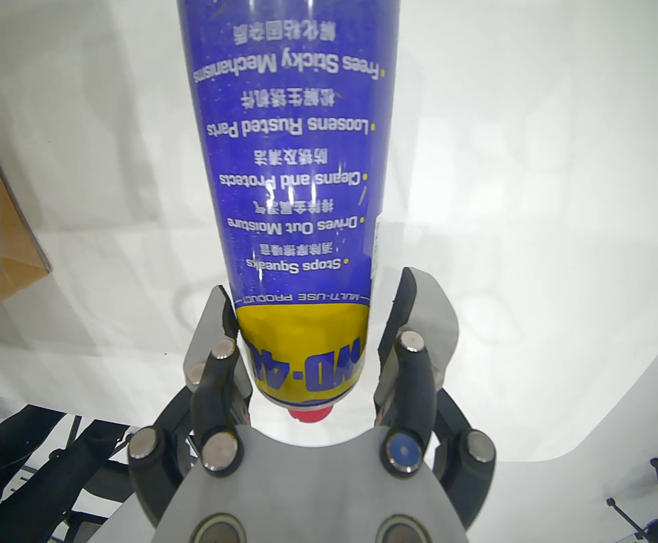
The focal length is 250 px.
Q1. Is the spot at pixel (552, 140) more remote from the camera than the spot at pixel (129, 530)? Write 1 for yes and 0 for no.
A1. 0

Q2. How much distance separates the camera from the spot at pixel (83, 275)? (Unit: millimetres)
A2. approx. 171 millimetres

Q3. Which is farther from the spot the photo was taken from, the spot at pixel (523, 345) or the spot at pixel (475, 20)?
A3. the spot at pixel (523, 345)

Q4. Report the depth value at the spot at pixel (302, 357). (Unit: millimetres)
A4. approx. 93 millimetres

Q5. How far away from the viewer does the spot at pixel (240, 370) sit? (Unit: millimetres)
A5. approx. 86 millimetres

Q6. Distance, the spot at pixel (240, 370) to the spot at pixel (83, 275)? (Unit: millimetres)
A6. approx. 169 millimetres

